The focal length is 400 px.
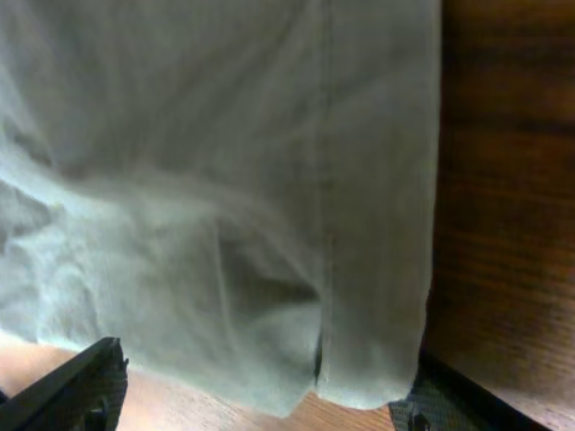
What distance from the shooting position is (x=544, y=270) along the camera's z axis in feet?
0.245

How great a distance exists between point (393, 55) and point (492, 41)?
0.59 inches

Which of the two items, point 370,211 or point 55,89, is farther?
point 55,89

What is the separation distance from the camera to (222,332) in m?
0.116

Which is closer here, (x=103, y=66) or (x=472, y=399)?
(x=472, y=399)

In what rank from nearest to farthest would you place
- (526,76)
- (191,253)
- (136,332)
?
(526,76)
(191,253)
(136,332)

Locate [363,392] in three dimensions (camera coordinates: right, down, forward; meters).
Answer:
(0.018, 0.042, 0.096)

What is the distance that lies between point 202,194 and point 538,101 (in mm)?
71

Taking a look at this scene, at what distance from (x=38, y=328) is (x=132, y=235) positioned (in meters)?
0.100

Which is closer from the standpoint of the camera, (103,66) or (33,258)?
(103,66)

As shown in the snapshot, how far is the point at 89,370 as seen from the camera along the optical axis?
0.073 m

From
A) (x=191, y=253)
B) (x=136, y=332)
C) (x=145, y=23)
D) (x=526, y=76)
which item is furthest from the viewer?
(x=136, y=332)

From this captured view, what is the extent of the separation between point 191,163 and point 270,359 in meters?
0.058

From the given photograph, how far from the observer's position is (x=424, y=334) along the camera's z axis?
0.093 m

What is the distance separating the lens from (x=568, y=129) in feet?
0.211

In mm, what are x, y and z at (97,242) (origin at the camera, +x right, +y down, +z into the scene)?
(-66, 9, 134)

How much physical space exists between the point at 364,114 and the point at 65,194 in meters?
0.104

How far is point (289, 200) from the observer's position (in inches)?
3.52

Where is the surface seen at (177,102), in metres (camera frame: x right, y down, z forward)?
(-0.027, -0.027, 0.094)

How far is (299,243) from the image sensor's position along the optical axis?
9.3 centimetres

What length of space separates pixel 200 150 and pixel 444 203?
5.5 centimetres

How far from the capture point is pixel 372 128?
0.252 ft

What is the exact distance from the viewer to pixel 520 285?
78 mm
